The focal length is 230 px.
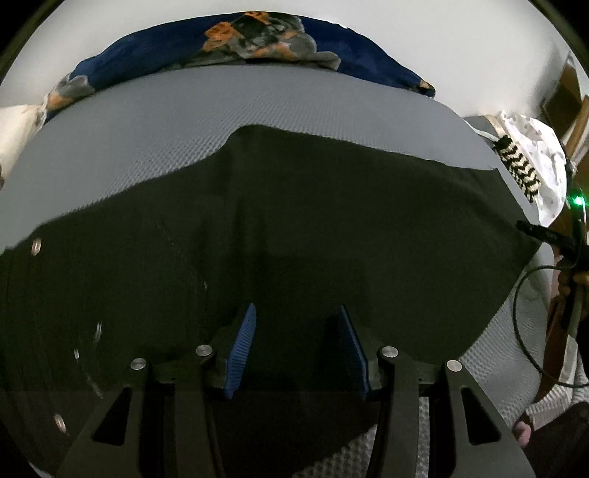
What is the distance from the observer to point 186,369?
0.206ft

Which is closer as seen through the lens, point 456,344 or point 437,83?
point 456,344

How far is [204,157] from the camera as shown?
0.615 feet

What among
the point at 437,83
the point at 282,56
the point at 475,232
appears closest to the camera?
the point at 475,232

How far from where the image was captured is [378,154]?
0.202 m

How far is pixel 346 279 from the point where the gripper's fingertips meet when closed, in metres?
0.038

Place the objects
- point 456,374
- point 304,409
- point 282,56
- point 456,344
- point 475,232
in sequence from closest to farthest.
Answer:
point 456,374, point 304,409, point 456,344, point 475,232, point 282,56

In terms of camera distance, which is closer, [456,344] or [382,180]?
[456,344]

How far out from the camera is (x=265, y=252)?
0.138 m

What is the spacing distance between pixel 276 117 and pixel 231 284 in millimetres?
210

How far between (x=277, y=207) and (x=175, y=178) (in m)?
0.085

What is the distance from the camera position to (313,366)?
4.42 inches

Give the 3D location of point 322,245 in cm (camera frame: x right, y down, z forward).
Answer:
(1.9, -0.3, 14.9)

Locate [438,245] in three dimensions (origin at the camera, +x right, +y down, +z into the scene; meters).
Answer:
(0.130, -0.004, 0.174)

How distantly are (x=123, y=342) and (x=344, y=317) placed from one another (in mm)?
121

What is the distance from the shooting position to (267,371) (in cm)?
10.8

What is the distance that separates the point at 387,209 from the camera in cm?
17.8

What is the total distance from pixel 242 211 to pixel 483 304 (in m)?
0.226

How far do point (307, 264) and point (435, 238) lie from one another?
12.6 cm

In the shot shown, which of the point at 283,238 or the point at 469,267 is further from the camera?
the point at 469,267

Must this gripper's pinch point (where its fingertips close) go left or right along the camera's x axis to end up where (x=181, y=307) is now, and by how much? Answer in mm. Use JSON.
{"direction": "left", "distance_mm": 61}

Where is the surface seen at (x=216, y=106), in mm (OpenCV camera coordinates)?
(-98, -181, 234)

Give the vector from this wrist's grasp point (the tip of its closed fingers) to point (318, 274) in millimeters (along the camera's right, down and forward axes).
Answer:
(15, -19, 7)

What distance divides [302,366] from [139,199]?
157mm

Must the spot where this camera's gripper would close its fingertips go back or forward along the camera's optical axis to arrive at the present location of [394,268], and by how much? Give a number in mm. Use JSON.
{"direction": "forward", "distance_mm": 22}

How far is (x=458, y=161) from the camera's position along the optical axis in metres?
0.306

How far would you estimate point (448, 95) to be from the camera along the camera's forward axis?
0.554 metres
